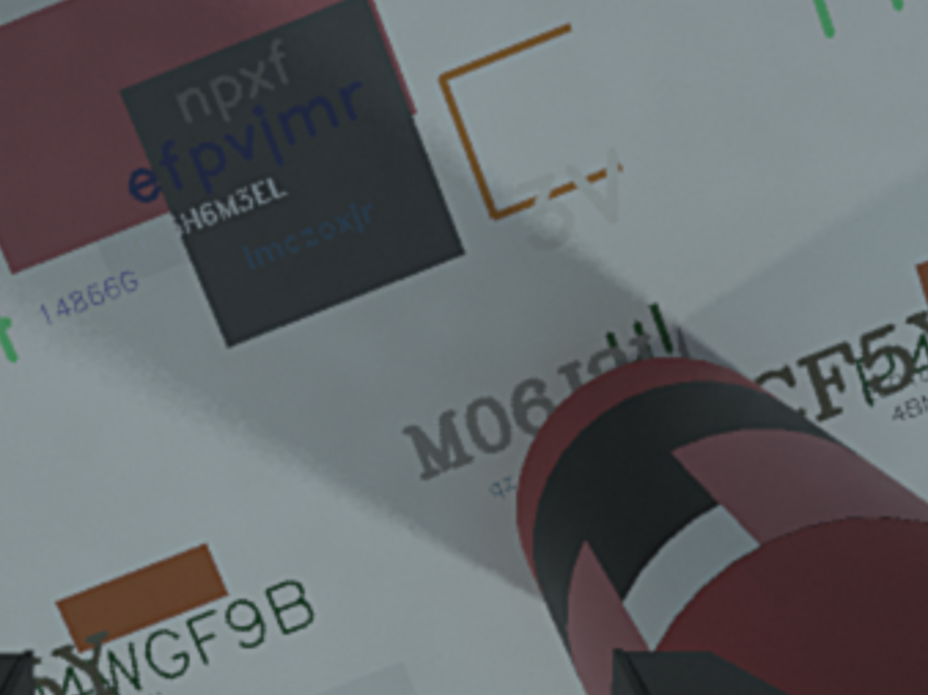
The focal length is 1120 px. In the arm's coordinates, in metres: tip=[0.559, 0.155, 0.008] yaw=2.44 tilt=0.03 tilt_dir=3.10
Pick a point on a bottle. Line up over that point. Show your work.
Bottle: pixel (836, 600)
Where the gripper would land: (312, 369)
Error right in the image ≈ 0.052 m
Error up in the image ≈ -0.001 m
Image right, in the arm's axes = (cos(yaw), sin(yaw)) = (cos(2.44), sin(2.44)) = (-0.764, 0.645)
Image up, in the arm's axes = (-sin(yaw), cos(yaw)) = (-0.645, -0.764)
Move = error right × image right + error up × image up = 0.052 × (-0.764, 0.645) + (-0.001) × (-0.645, -0.764) = (-0.039, 0.034) m
Goal = tip + move = (0.559, 0.155) + (-0.039, 0.034) = (0.520, 0.189) m
Distance to move = √((-0.039)² + 0.034²) = 0.052 m
Lined up before the move (within 0.02 m)? 0.052 ≥ 0.02, so no
